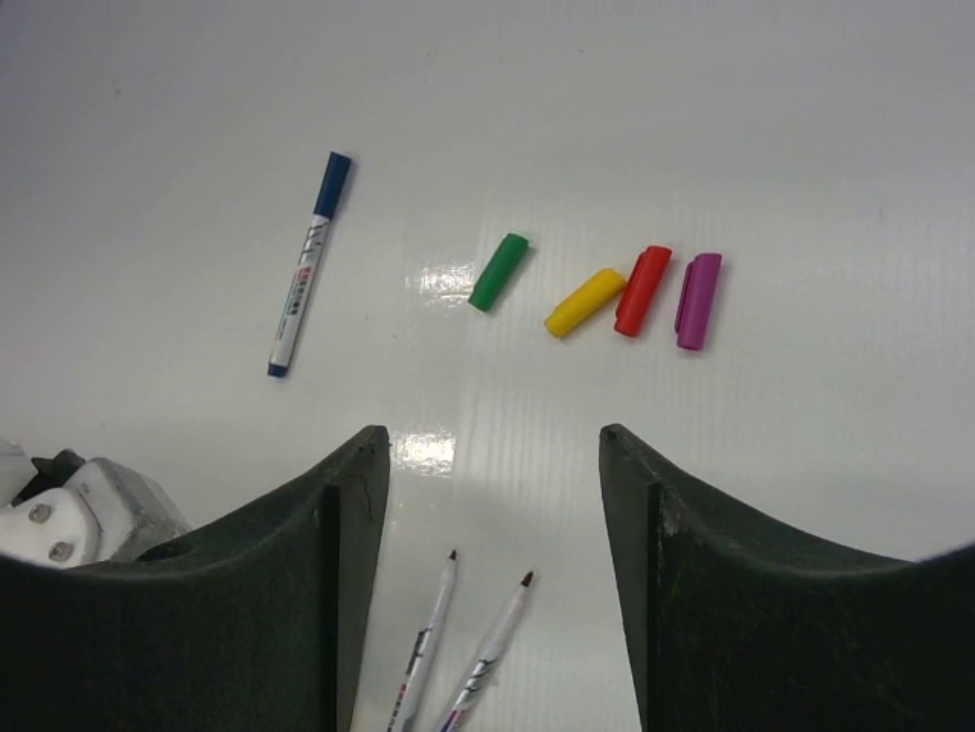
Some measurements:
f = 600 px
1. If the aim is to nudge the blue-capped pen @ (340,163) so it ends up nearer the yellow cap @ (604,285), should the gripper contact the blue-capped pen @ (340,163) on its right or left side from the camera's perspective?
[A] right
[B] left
[B]
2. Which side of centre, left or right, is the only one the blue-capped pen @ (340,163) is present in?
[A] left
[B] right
[A]
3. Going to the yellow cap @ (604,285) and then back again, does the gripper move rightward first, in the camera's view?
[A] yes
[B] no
[A]
